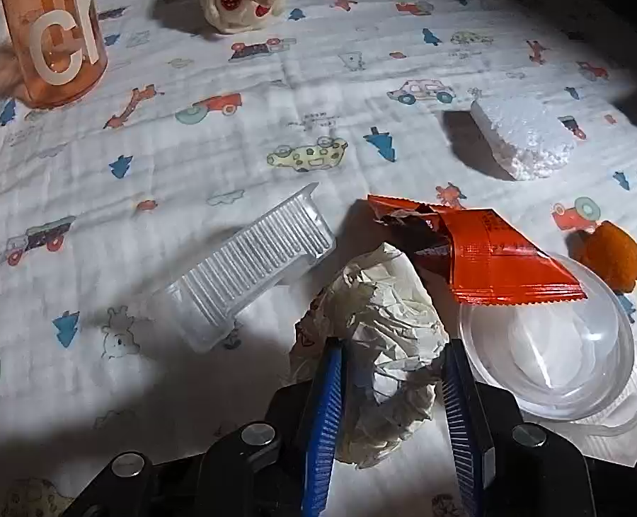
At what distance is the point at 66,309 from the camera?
0.198 m

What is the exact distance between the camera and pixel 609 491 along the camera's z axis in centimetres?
6.0

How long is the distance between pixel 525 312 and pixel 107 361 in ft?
0.639

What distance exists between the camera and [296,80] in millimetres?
302

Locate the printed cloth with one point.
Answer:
[221, 124]

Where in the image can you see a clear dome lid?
[546,349]

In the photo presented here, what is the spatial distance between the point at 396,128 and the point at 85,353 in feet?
0.761

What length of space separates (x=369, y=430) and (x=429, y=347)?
0.110 feet

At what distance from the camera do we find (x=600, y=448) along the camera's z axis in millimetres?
157

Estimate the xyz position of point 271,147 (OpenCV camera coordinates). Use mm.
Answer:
(-30, -68, 262)

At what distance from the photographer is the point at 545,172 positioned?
0.258 meters

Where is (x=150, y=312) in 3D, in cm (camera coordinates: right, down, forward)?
(-8.3, 2.6, 20.1)

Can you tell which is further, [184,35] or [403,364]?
[184,35]

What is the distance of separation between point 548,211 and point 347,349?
0.197m

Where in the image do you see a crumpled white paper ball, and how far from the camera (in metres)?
(383, 337), 0.112 metres

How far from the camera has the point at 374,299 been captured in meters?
0.117

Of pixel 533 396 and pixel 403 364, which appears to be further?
pixel 533 396

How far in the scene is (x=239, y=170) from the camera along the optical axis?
0.825ft

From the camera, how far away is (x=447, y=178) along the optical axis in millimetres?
258

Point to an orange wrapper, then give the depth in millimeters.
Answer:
(483, 254), 155 millimeters

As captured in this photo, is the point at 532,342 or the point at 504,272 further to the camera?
the point at 532,342
